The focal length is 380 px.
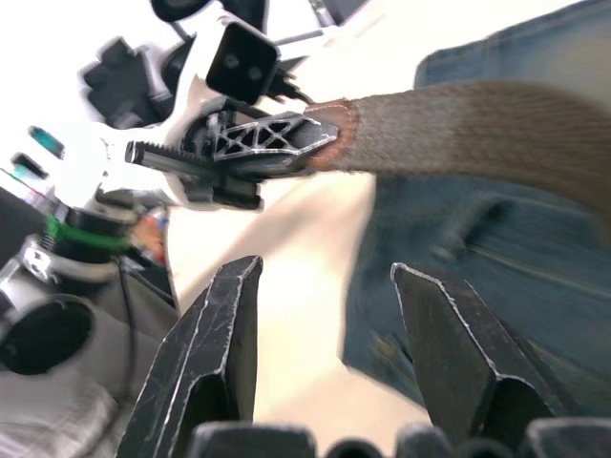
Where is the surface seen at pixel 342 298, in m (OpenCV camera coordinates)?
(0.025, 0.048, 0.248)

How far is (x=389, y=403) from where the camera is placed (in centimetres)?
18.5

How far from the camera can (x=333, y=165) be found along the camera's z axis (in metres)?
0.16

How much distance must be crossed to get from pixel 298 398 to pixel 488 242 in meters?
0.14

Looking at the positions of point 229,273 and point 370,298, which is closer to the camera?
point 229,273

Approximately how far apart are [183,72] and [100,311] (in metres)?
0.21

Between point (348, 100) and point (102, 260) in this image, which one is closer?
point (348, 100)

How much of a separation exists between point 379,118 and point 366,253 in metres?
0.12

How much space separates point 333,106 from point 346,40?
1.627ft

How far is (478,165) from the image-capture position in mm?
126

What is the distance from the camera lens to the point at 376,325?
213mm

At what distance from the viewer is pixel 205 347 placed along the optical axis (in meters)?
0.06

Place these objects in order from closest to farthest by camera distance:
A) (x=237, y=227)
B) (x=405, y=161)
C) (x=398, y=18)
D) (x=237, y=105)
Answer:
(x=405, y=161) < (x=237, y=105) < (x=237, y=227) < (x=398, y=18)

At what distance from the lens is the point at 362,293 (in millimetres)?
235

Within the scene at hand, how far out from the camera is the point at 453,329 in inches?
2.76

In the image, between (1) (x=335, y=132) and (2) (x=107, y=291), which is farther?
(2) (x=107, y=291)

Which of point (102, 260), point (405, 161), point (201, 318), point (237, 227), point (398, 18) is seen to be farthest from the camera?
point (398, 18)

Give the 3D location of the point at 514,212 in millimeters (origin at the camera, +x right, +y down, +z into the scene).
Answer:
(118, -8, 207)

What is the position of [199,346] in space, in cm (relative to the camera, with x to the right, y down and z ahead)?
(-1.8, 2.0, 6.3)

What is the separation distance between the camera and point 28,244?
284 mm

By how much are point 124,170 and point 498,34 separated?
13.02 inches

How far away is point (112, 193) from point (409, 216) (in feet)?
0.70

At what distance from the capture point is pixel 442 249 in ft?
0.73
